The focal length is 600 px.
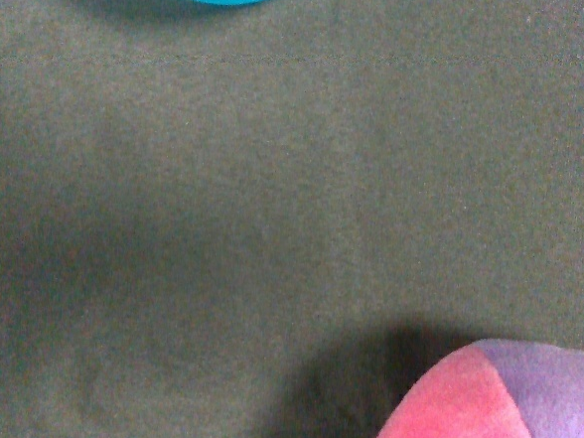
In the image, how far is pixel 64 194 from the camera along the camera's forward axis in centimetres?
23.3

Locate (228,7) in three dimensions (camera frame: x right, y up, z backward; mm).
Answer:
(-24, 81, -230)

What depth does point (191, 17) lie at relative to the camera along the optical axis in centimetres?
23.1

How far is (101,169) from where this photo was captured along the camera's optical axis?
0.232 m

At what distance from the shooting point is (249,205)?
0.758 feet

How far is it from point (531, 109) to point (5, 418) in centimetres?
23.2

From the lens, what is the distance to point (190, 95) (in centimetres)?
23.1

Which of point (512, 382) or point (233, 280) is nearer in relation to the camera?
point (512, 382)

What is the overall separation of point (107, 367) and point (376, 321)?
10.4cm

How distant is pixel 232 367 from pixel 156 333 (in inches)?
1.26

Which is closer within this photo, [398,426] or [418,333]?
[398,426]

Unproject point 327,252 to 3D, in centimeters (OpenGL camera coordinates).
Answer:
(1.4, -1.3, -23.1)

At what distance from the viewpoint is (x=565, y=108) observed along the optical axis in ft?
0.749

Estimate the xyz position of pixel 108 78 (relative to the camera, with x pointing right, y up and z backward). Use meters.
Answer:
(-0.070, 0.053, -0.232)

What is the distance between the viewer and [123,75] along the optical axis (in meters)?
0.232

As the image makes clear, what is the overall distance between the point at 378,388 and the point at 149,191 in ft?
0.379

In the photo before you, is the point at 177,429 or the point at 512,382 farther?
the point at 177,429

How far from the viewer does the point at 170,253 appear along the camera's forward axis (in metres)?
0.232

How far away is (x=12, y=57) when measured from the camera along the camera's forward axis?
0.761 feet

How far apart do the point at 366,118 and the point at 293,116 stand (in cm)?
2.8

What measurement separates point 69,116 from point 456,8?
6.01 inches
